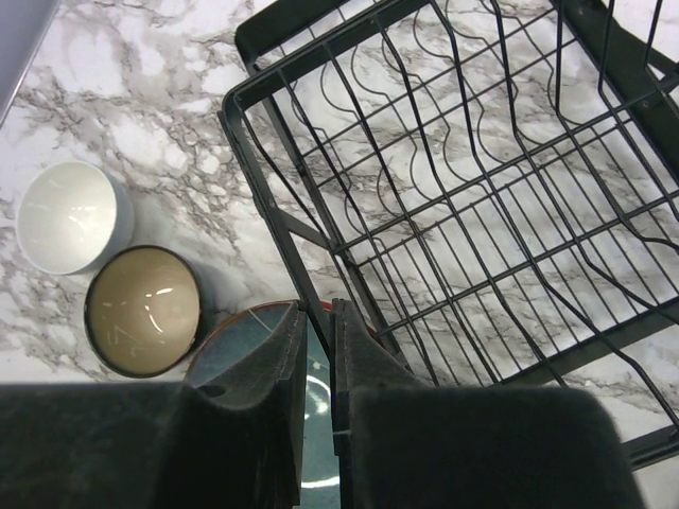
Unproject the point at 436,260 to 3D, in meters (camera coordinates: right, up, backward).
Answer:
(0.091, -0.003, -0.406)

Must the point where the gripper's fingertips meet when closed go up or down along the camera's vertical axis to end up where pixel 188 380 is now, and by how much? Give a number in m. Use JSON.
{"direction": "down", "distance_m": 0.092}

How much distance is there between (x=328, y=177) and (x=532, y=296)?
0.23 meters

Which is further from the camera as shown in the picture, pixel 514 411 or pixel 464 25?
pixel 464 25

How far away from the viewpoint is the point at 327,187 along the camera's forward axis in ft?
1.42

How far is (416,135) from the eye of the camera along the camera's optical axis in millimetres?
422

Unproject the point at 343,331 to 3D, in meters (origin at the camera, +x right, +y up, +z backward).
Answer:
(0.000, -0.020, -0.111)

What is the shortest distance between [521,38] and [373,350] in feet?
1.42

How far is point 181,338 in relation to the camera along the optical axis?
0.43 meters

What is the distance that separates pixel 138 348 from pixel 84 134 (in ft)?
0.91

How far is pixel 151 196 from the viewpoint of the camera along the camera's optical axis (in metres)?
0.47

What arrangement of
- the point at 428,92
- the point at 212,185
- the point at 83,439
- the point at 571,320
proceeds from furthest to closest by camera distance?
the point at 212,185 → the point at 428,92 → the point at 571,320 → the point at 83,439

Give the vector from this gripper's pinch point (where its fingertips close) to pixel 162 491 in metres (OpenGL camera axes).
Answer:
(-0.009, 0.001, 0.116)

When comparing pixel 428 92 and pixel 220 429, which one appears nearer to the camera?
pixel 220 429

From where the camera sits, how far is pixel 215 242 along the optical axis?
450mm

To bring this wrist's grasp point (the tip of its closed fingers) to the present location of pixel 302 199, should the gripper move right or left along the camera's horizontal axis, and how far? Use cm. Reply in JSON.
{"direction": "left", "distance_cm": 3.6}

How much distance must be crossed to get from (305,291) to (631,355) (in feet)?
1.12

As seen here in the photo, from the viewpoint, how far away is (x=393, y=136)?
16.79 inches

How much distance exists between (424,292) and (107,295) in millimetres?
311

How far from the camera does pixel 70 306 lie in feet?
1.56

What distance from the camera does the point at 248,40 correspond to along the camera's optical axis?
1.412ft

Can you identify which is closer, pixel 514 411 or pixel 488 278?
pixel 514 411

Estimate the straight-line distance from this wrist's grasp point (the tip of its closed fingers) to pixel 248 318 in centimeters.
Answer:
26.1

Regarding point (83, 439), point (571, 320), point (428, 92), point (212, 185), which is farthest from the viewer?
point (212, 185)

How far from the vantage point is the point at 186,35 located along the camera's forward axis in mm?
486

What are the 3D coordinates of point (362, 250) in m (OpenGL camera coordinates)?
(0.020, 0.007, -0.420)

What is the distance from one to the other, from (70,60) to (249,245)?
34.3cm
